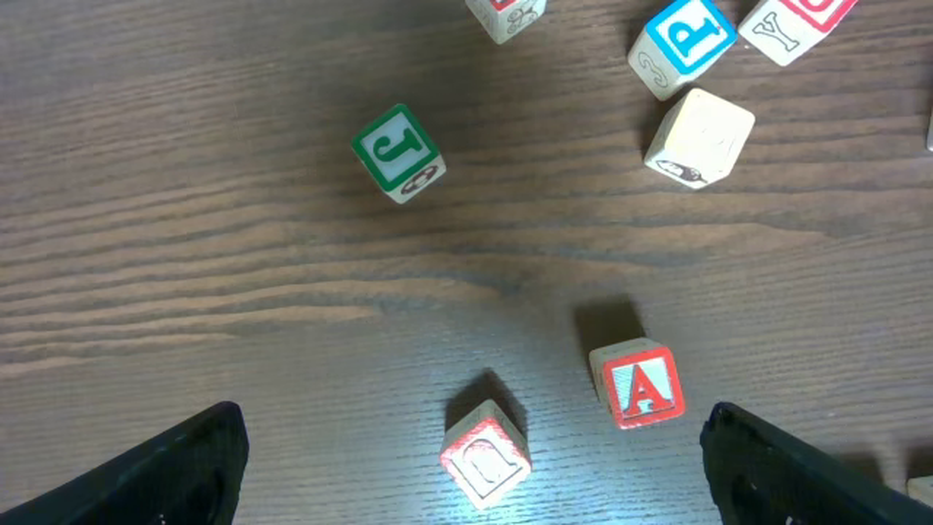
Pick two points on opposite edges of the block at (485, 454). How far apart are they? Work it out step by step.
Physical span ≈ 3.6 cm
Edges: (458, 421), (513, 488)
Span in pixels = √((513 − 458)² + (488 − 421)²) = 87 px
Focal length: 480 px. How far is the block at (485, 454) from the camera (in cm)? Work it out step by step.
Distance = focal length × physical span / span in pixels = 480 × 3.6 / 87 = 19.9 cm
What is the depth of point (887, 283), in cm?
22.4
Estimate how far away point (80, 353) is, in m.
0.241
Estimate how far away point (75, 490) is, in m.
0.063
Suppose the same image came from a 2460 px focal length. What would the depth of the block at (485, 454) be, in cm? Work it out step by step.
Distance = focal length × physical span / span in pixels = 2460 × 3.6 / 87 = 101.8 cm
